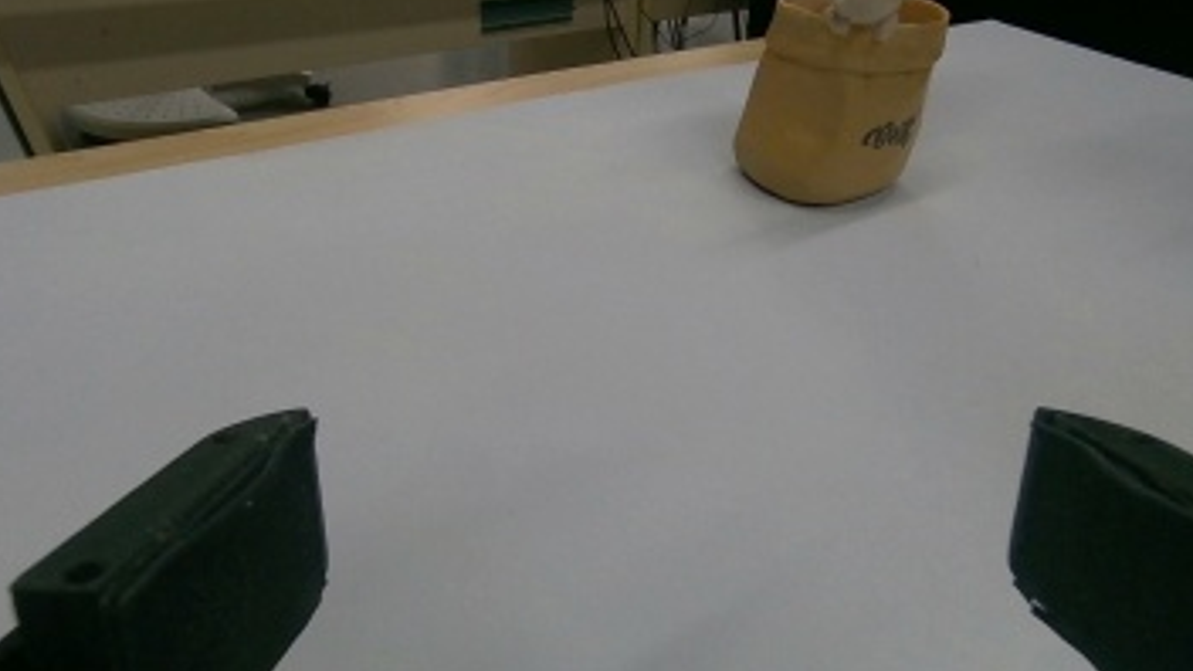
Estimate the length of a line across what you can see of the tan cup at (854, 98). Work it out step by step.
Physical span ≈ 7.5 cm
Endpoints: (757, 68), (919, 118)
Span in pixels = √((919 − 757)² + (118 − 68)²) = 170 px
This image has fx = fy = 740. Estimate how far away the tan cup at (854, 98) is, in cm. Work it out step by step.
Distance = focal length × physical span / span in pixels = 740 × 7.5 / 170 = 32.6 cm
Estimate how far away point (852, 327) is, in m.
0.27
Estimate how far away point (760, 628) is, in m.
0.17
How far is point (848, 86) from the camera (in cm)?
30.5
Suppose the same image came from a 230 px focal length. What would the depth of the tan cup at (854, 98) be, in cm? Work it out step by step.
Distance = focal length × physical span / span in pixels = 230 × 7.5 / 170 = 10.1 cm
